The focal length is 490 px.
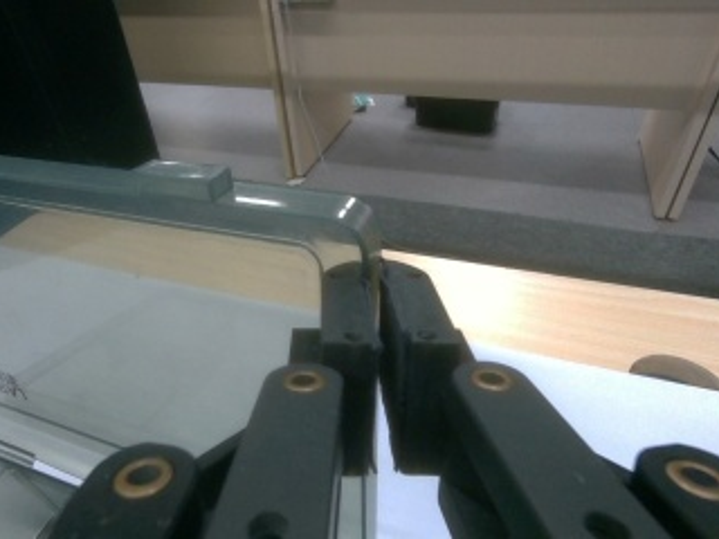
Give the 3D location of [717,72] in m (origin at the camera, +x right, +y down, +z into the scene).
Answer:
(0.834, -0.460, 1.190)

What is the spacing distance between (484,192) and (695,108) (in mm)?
584

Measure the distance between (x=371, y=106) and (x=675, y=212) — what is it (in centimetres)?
128.1

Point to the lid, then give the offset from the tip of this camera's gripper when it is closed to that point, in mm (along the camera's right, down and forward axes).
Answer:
[122,326], offset (-94, 16, 71)

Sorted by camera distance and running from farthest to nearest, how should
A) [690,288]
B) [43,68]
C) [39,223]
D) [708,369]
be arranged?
[690,288] > [43,68] > [708,369] > [39,223]

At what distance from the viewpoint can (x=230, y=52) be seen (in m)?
1.510

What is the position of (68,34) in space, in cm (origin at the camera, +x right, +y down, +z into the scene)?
(-63.2, -51.1, 101.4)

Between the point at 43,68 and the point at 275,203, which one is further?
the point at 43,68

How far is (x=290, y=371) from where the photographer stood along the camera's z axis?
7.2 centimetres

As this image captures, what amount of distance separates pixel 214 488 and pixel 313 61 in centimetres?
156.8

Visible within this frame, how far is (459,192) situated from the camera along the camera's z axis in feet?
5.397

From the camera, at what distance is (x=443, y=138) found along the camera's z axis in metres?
1.941

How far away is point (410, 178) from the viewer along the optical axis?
1725mm

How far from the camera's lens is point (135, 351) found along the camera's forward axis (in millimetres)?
188

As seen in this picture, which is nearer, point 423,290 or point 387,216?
point 423,290

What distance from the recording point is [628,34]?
47.96 inches

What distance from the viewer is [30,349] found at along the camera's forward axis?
20.3 cm

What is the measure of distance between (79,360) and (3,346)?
0.041 meters
